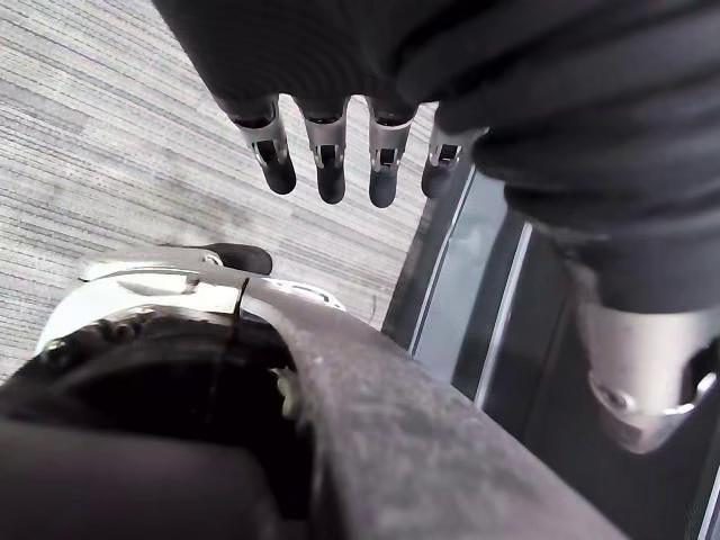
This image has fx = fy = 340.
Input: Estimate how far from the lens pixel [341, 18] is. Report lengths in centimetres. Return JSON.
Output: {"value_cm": 6.0}
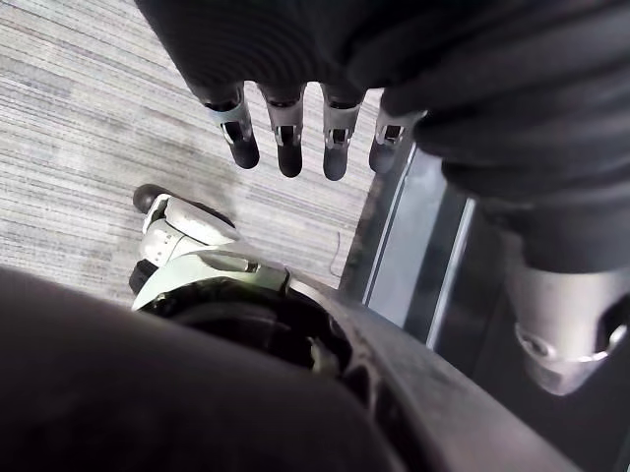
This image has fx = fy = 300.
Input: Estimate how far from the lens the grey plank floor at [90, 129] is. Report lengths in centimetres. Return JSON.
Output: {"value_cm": 49.8}
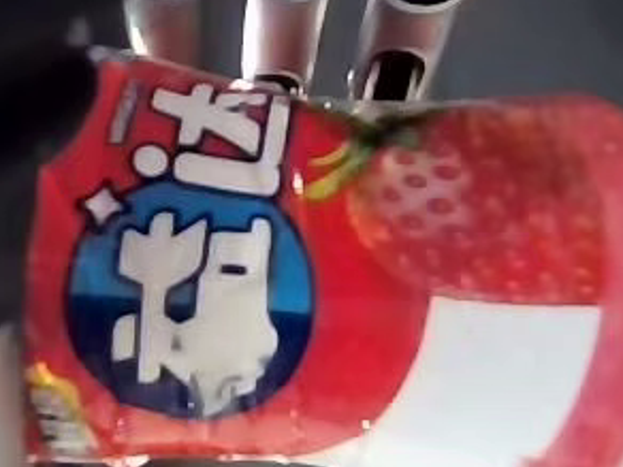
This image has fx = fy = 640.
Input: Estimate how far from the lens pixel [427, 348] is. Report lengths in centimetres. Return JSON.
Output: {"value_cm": 8.8}
